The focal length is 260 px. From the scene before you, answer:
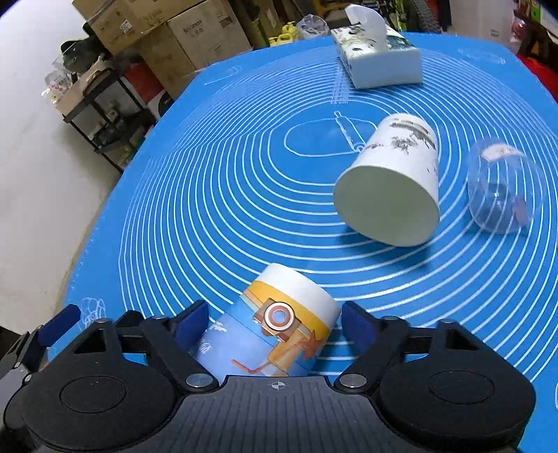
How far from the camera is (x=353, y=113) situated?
0.244 m

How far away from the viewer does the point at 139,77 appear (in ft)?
2.684

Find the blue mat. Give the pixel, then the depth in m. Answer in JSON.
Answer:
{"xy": [209, 174], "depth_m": 0.274}

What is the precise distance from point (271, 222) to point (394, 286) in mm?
108

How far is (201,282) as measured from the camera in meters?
0.208

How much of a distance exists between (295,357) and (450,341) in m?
0.065

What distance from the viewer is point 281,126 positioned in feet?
0.886

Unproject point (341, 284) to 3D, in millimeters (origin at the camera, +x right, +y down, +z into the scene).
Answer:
(42, 25, 168)

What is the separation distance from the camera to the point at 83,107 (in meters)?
0.696

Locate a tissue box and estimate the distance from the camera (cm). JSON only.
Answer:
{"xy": [379, 59], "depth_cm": 21.7}

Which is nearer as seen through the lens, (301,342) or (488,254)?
(301,342)

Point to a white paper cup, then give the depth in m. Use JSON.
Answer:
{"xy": [390, 184], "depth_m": 0.126}

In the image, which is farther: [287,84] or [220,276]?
[287,84]

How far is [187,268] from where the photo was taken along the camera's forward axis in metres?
0.221

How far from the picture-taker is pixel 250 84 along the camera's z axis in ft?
1.173

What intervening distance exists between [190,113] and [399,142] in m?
0.371

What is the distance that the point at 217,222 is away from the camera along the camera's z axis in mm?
234

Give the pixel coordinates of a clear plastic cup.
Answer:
[498,188]

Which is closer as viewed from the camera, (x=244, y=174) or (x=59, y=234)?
(x=244, y=174)

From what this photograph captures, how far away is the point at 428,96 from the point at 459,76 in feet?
0.283

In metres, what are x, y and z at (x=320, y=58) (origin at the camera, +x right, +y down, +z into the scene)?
(0.069, -0.303, 0.337)
